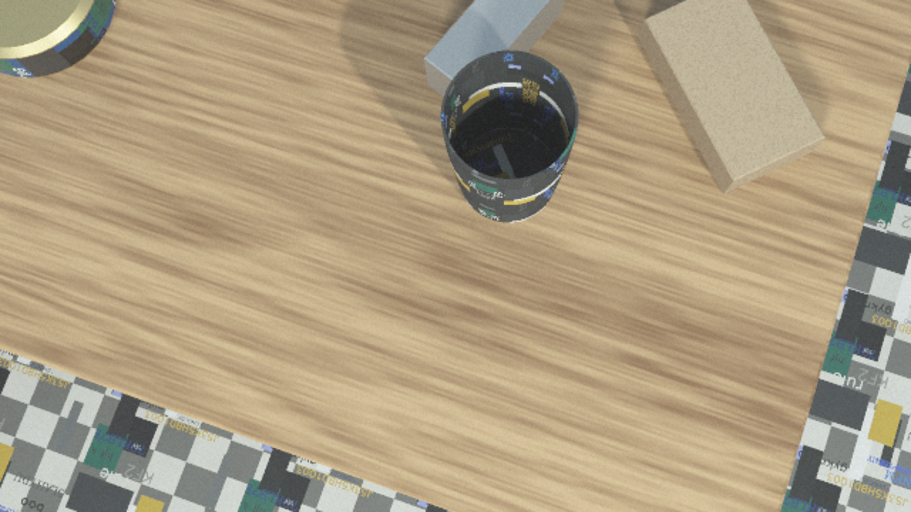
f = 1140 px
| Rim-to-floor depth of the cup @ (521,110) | 9.0cm |
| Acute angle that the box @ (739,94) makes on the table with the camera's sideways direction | 65 degrees |
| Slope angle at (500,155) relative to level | 0 degrees |
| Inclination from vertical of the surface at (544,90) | 2 degrees |
